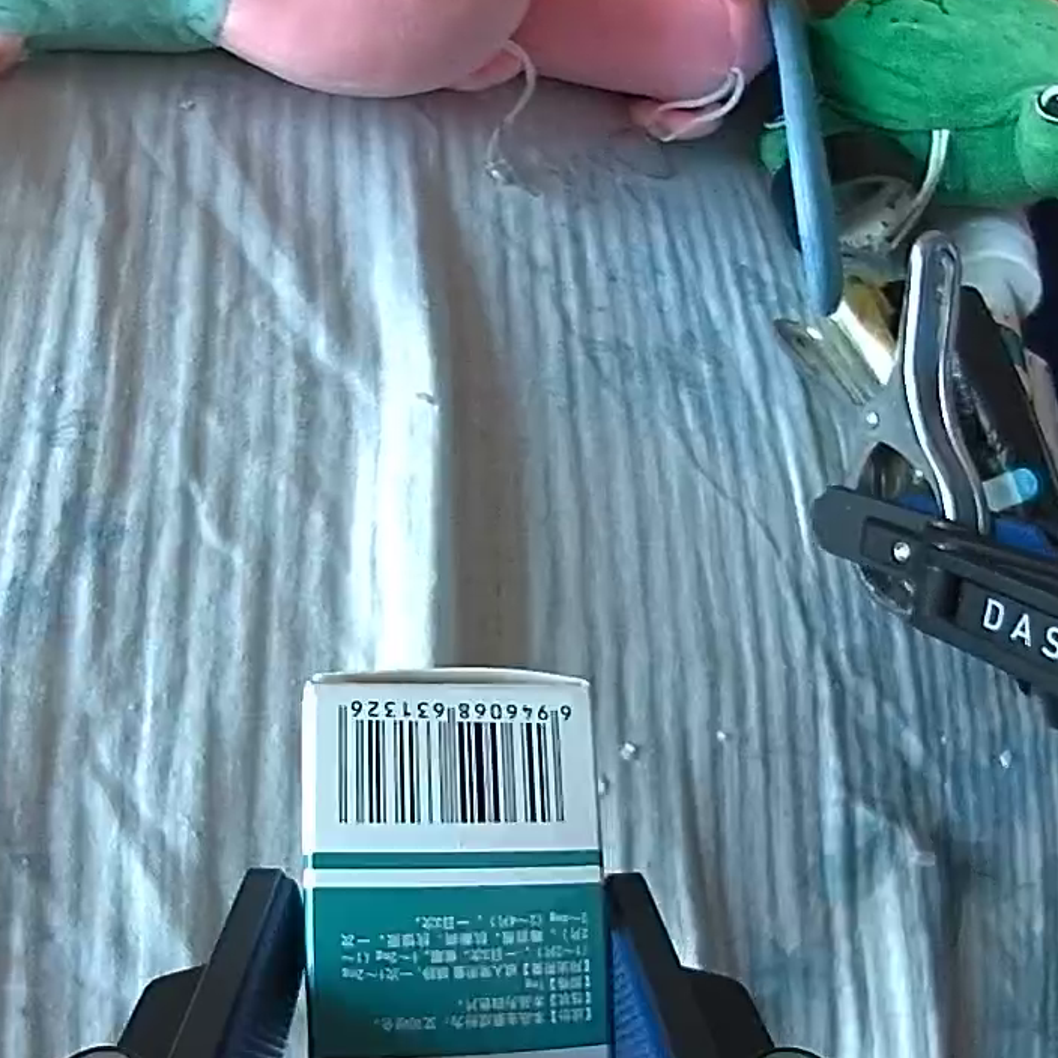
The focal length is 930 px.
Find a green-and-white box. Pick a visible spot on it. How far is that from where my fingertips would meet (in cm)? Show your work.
Where the fingertips would meet: at (447, 898), depth ≈ 13.1 cm
Green-and-white box: at (453, 792), depth ≈ 10.7 cm
Forward = object depth - fingertip depth = 10.7 - 13.1 = -2.4 cm
Right of the fingertips ≈ 0.1 cm
Down from the fingertips ≈ -1.9 cm
Straight-line distance = √(forward² + right² + down²) = √((-2.4)² + 0.1² + (-1.9)²) = 3.1 cm
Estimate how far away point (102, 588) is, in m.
0.19
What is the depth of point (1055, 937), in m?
0.25
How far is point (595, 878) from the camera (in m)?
0.11
